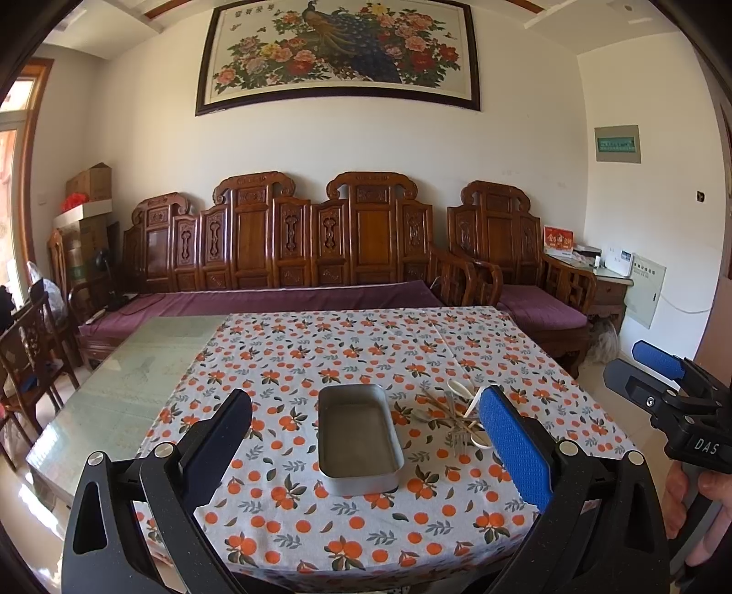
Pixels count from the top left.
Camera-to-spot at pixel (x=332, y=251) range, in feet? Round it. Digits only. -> 5
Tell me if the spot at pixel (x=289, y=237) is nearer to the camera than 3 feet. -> no
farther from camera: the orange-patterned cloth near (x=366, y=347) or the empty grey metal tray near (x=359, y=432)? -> orange-patterned cloth
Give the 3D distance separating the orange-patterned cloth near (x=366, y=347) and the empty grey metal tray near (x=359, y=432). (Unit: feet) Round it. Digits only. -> 1
